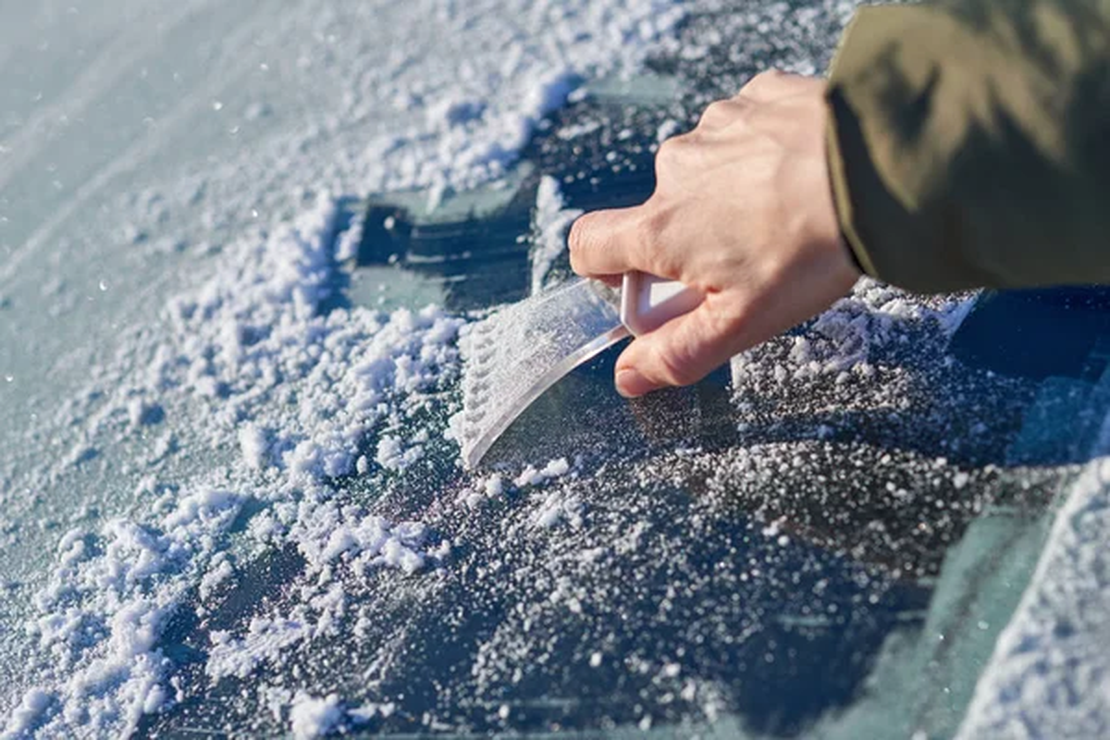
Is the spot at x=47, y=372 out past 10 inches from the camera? Yes
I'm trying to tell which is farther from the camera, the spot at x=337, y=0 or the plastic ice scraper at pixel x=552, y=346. The spot at x=337, y=0
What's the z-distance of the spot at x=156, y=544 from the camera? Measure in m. 0.528 metres
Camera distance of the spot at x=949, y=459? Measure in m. 0.468 metres
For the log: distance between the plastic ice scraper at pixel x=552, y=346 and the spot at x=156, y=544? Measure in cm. 15.0 centimetres
